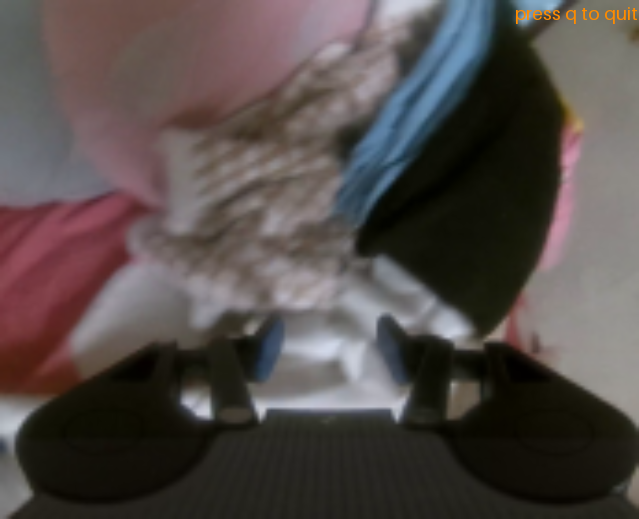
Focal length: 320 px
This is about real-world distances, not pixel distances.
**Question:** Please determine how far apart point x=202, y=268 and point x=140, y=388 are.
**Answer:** 4.8 inches or so.

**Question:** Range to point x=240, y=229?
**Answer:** The camera is 7.4 inches from point x=240, y=229.

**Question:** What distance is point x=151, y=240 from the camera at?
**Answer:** Roughly 7.2 inches from the viewpoint.

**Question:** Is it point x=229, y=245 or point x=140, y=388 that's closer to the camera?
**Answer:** It looks like point x=140, y=388 is nearer.

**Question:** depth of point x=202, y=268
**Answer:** It's 7.0 inches away.

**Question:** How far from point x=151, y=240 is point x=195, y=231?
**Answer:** They're about 1.2 inches apart.

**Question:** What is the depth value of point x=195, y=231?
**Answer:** The camera is 7.3 inches from point x=195, y=231.

